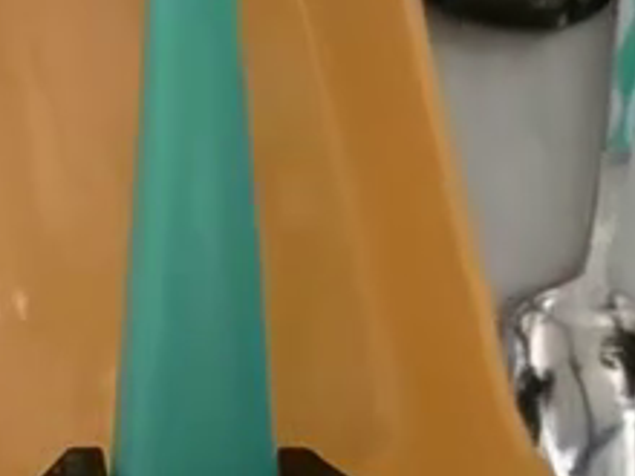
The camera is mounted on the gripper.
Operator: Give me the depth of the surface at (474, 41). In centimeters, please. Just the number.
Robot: 22
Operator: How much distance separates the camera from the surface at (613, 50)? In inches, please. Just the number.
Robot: 9
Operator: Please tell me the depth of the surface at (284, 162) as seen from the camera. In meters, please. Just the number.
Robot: 0.21
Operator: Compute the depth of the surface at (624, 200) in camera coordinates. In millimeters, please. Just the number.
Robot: 225
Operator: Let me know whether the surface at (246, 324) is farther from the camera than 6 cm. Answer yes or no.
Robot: Yes.
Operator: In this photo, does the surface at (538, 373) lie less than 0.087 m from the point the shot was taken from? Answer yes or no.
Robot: No.
